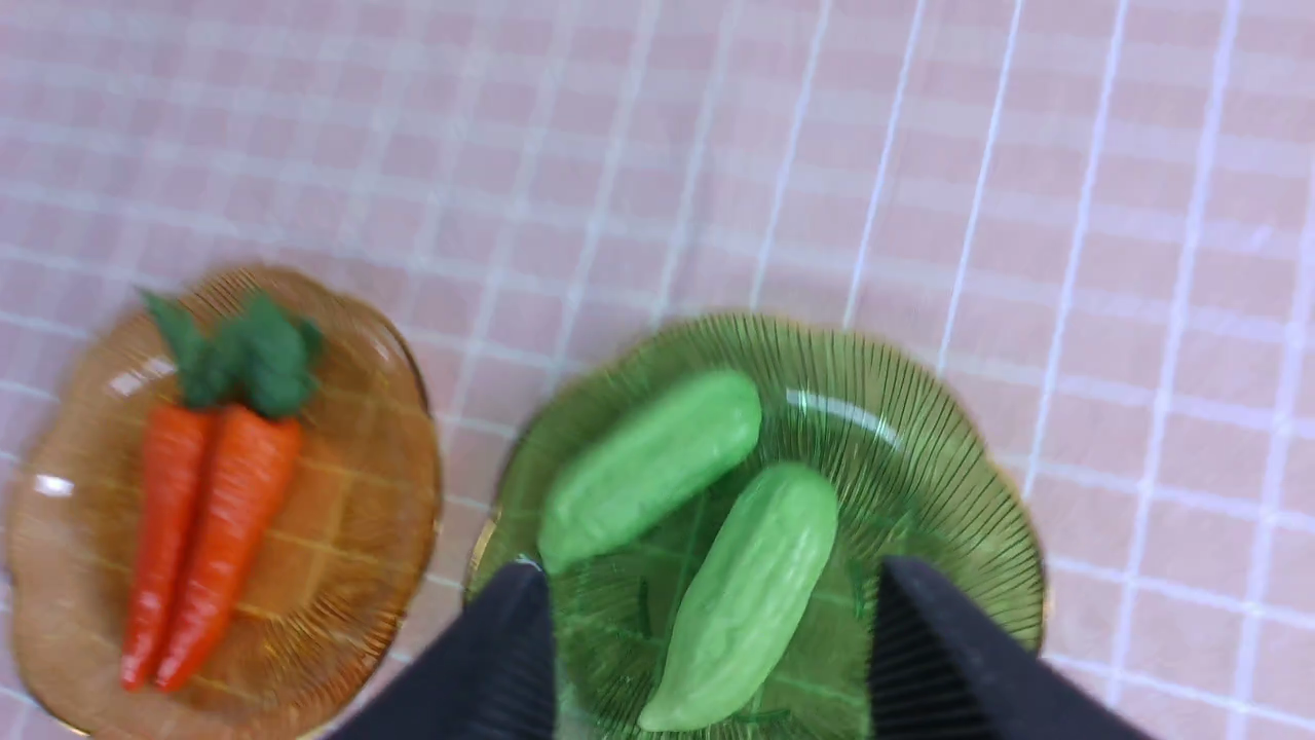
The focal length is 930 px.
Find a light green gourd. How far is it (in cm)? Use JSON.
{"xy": [751, 587], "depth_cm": 32.6}
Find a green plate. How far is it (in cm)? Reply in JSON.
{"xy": [865, 417], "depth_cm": 38.9}
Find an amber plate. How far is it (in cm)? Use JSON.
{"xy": [349, 541], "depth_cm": 45.1}
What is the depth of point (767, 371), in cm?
39.1
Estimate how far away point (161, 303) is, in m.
0.472
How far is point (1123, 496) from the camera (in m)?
0.379
